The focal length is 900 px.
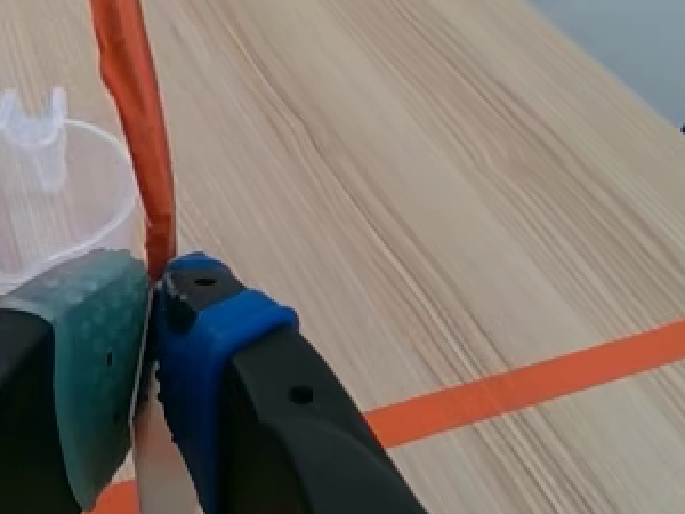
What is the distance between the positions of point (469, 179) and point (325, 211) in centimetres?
8.7

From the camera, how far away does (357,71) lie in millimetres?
578

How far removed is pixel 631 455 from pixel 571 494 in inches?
1.37

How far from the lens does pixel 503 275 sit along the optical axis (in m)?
0.456

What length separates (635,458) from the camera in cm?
38.5

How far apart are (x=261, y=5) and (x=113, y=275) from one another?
0.545m

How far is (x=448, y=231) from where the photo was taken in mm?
475

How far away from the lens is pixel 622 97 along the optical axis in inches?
22.92

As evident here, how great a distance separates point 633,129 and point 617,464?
0.246m

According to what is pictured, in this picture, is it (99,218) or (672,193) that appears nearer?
(99,218)

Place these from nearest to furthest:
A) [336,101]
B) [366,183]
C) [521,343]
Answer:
[521,343] < [366,183] < [336,101]

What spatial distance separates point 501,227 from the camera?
482 millimetres

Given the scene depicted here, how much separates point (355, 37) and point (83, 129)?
0.277 m

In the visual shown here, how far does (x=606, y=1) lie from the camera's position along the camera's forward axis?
1027 millimetres

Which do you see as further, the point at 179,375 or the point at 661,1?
the point at 661,1

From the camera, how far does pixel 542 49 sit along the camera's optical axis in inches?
24.20

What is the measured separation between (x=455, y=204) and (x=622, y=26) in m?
0.643

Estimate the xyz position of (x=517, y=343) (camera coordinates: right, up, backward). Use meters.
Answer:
(0.079, -0.040, -0.424)

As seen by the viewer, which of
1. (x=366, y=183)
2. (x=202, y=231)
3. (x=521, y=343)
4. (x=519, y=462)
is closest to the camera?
(x=519, y=462)

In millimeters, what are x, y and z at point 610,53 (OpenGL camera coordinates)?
(302, 232, -1060)

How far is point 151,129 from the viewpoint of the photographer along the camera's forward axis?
0.381ft

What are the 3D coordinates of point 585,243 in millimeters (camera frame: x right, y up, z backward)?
(124, 7, -479)

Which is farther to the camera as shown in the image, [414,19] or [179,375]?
[414,19]
